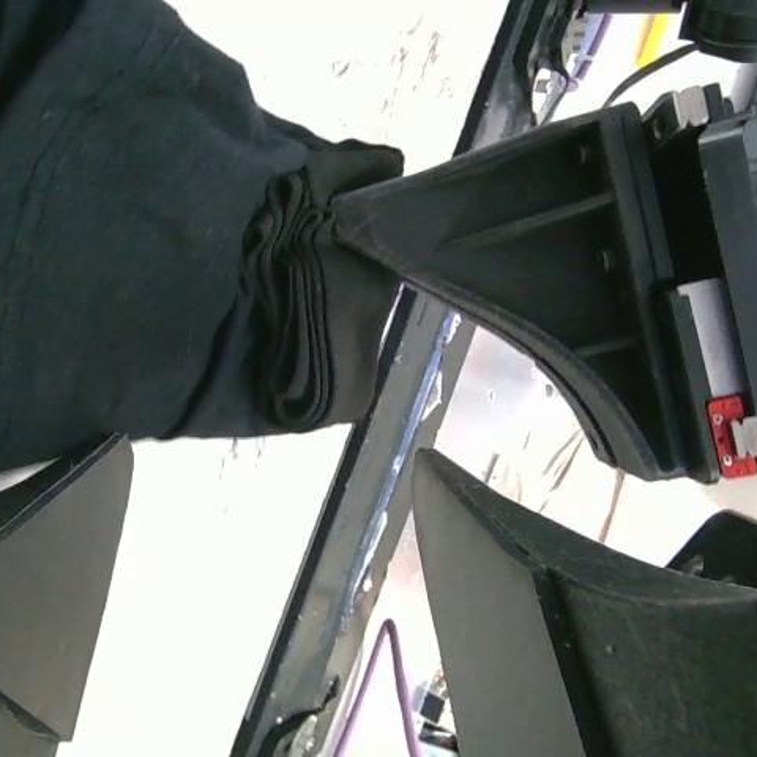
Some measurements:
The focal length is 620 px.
Prompt: Guess how far the black cloth seen at x=59, y=240 is from the lens. Report lengths in inches. Answer in a sentence.
Response: The black cloth seen at x=59, y=240 sits about 4.8 inches away.

Prompt: Give me the side offset to the black cloth seen at x=59, y=240, measured from the fingertips. Report lengths in inches. Answer in a sentence.
Response: It's 1.6 inches to the left.

